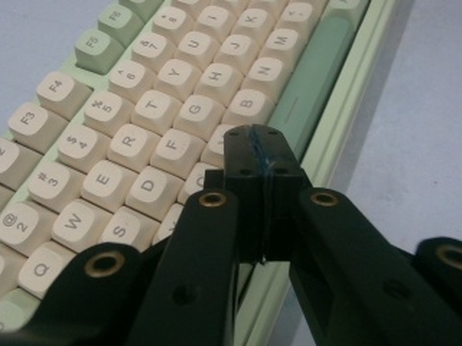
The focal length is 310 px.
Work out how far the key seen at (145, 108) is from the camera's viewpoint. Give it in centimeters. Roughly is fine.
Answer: about 13 centimeters
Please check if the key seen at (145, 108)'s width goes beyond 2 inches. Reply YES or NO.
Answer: NO
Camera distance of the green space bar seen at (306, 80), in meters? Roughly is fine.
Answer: about 0.13 meters
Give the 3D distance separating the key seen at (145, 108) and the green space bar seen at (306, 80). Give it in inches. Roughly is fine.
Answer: about 3 inches
